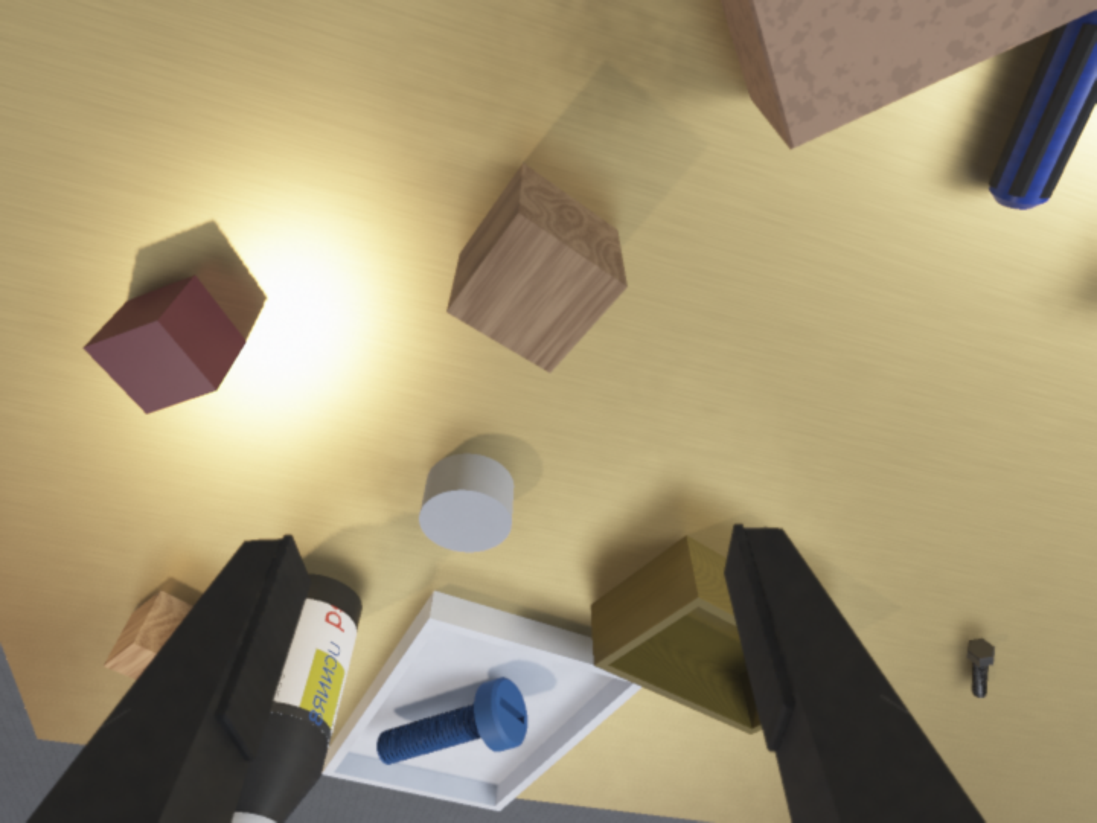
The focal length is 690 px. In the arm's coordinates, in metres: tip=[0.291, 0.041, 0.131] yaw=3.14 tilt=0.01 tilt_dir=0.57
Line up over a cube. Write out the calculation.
Cube: at (537, 272)
Where the gripper would land: (526, 312)
Offset right in the image: about 0.003 m
Offset up in the image: about 0.013 m
Image right, in the arm's axes = (cos(yaw), sin(yaw)) = (cos(3.14), sin(3.14)) = (-1.000, 0.002)
Image up, in the arm's axes = (-sin(yaw), cos(yaw)) = (-0.002, -1.000)
Move = offset right * image right + offset up * image up = 0.003 * (-1.000, 0.002) + 0.013 * (-0.002, -1.000) = (-0.003, -0.013) m
Target = tip + move = (0.291, 0.041) + (-0.003, -0.013) = (0.288, 0.028) m
Length of the move = sqrt((-0.003)^2 + (-0.013)^2) = 0.013 m
Lined up before the move (within 0.02 m)? 0.013 < 0.02, so yes
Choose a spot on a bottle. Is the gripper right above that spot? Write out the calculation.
Bottle: at (303, 706)
Where the gripper would land: (526, 312)
Offset right in the image: about -0.107 m
Offset up in the image: about -0.180 m
Image right, in the arm's axes = (cos(yaw), sin(yaw)) = (cos(3.14), sin(3.14)) = (-1.000, 0.002)
Image up, in the arm's axes = (-sin(yaw), cos(yaw)) = (-0.002, -1.000)
Move = offset right * image right + offset up * image up = -0.107 * (-1.000, 0.002) + (-0.180) * (-0.002, -1.000) = (0.107, 0.180) m
Target = tip + move = (0.291, 0.041) + (0.107, 0.180) = (0.398, 0.221) m
Length of the move = sqrt(0.107^2 + 0.180^2) = 0.209 m
Lined up (within 0.02 m)? 0.209 >= 0.02, so no
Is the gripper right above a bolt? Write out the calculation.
Bolt: at (462, 724)
Where the gripper would land: (526, 312)
Offset right in the image: about -0.053 m
Offset up in the image: about -0.280 m
Image right, in the arm's axes = (cos(yaw), sin(yaw)) = (cos(3.14), sin(3.14)) = (-1.000, 0.002)
Image up, in the arm's axes = (-sin(yaw), cos(yaw)) = (-0.002, -1.000)
Move = offset right * image right + offset up * image up = -0.053 * (-1.000, 0.002) + (-0.280) * (-0.002, -1.000) = (0.054, 0.280) m
Target = tip + move = (0.291, 0.041) + (0.054, 0.280) = (0.345, 0.321) m
Length of the move = sqrt(0.054^2 + 0.280^2) = 0.285 m
Lined up (within 0.02 m)? 0.285 >= 0.02, so no
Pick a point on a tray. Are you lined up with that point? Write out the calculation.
Tray: at (687, 646)
Where the gripper would land: (526, 312)
Offset right in the image: about 0.076 m
Offset up in the image: about -0.240 m
Image right, in the arm's axes = (cos(yaw), sin(yaw)) = (cos(3.14), sin(3.14)) = (-1.000, 0.002)
Image up, in the arm's axes = (-sin(yaw), cos(yaw)) = (-0.002, -1.000)
Move = offset right * image right + offset up * image up = 0.076 * (-1.000, 0.002) + (-0.240) * (-0.002, -1.000) = (-0.076, 0.240) m
Target = tip + move = (0.291, 0.041) + (-0.076, 0.240) = (0.215, 0.281) m
Length of the move = sqrt((-0.076)^2 + 0.240^2) = 0.252 m
Lined up (within 0.02 m)? 0.252 >= 0.02, so no
